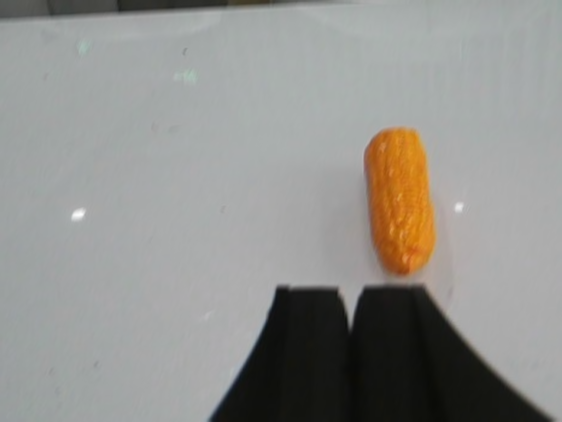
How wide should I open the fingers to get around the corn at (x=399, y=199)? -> 3.9 cm
